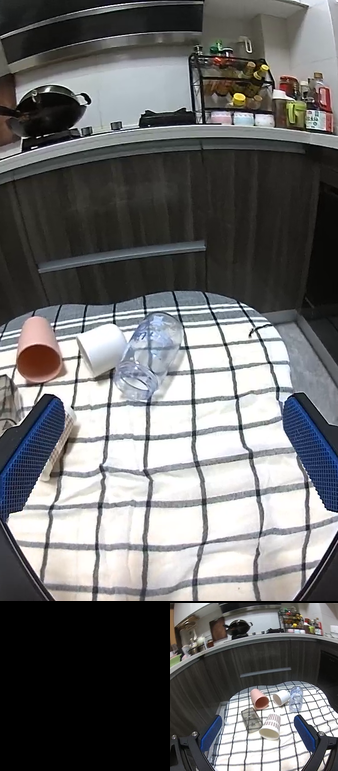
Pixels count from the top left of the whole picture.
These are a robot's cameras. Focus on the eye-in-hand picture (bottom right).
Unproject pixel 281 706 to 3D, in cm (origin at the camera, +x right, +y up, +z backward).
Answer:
(14.0, -9.6, -41.5)

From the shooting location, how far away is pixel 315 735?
0.058 meters

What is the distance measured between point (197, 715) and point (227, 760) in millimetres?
607

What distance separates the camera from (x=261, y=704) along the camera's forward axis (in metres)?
0.436

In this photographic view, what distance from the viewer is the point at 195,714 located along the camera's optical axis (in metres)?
0.620

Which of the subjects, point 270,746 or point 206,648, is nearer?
point 270,746

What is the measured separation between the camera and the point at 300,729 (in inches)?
3.31

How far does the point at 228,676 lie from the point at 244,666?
0.225 m

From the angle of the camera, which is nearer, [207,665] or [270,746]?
[270,746]

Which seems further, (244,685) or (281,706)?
(244,685)

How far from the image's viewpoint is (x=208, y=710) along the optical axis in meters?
0.846

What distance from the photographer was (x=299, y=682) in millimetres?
553

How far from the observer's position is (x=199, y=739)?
0.194 ft

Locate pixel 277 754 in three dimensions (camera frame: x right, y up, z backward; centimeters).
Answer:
(7.8, -22.9, -22.2)

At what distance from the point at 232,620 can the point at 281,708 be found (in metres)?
1.436

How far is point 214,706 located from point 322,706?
1.092 m

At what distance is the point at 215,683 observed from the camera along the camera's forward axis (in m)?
1.025
